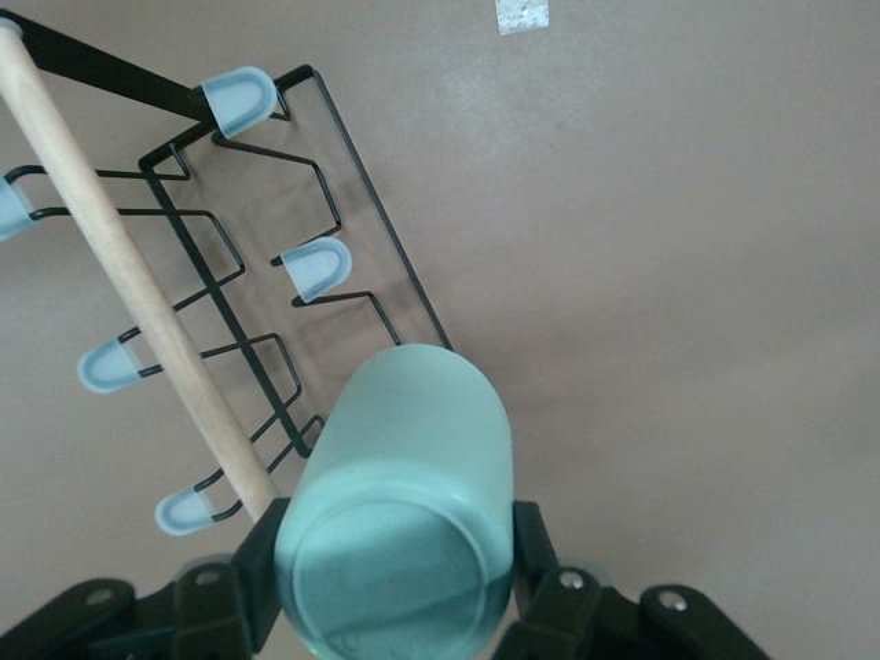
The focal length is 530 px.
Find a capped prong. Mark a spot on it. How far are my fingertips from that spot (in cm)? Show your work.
Where the fingertips would meet: at (408, 525), depth ≈ 16.4 cm
Capped prong: at (312, 266), depth ≈ 20.7 cm
Ahead = object depth - fingertip depth = 20.7 - 16.4 = 4.3 cm
Right of the fingertips ≈ -4.0 cm
Down from the fingertips ≈ -8.5 cm
Straight-line distance = √(ahead² + right² + down²) = √(4.3² + (-4.0)² + (-8.5)²) = 10.3 cm
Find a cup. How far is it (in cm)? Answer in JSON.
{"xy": [398, 497], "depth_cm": 11.4}
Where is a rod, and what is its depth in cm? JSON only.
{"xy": [129, 275], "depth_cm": 18.4}
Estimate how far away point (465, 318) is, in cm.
35.9
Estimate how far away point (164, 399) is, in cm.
39.2
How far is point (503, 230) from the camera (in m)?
0.344
